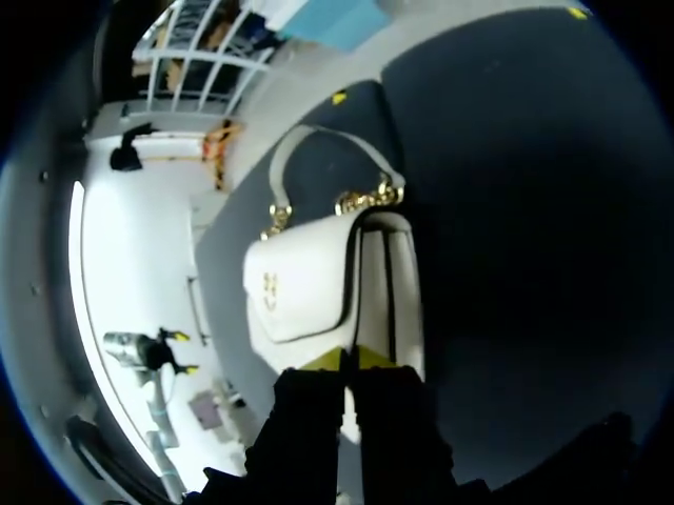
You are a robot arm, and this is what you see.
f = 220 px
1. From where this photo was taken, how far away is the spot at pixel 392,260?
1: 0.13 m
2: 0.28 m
1
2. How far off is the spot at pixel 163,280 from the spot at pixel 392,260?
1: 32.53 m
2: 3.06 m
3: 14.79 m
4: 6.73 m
2
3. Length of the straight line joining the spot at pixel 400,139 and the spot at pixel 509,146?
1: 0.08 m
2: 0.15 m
1
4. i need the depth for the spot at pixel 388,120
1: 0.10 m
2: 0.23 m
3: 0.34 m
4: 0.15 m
4
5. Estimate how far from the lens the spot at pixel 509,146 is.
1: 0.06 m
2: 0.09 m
2
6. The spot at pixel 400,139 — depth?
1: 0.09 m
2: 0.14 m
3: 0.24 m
2
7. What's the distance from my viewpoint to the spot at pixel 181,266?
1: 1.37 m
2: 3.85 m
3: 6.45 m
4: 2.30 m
4
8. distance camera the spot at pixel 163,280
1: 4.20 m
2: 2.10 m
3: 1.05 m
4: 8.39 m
2
